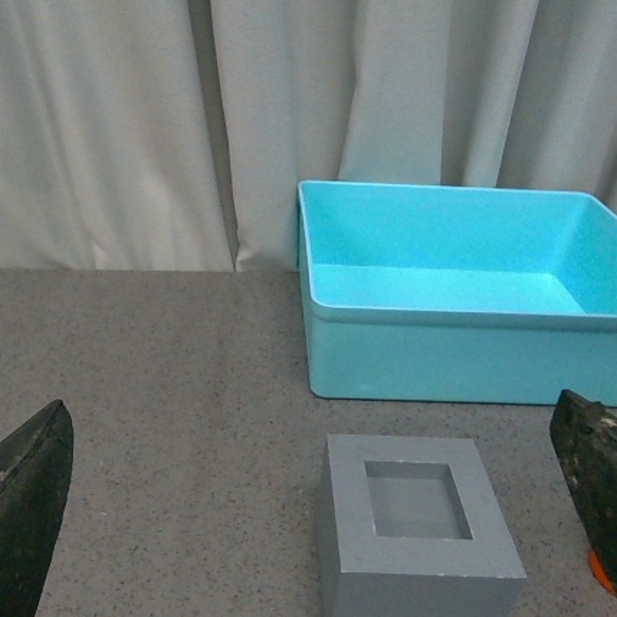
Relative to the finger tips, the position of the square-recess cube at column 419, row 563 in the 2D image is lower.
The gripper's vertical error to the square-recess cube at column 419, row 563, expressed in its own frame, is 18.3 cm down.
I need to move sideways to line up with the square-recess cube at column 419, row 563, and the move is 7.3 cm to the right.
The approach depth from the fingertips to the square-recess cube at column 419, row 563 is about 10.2 cm.
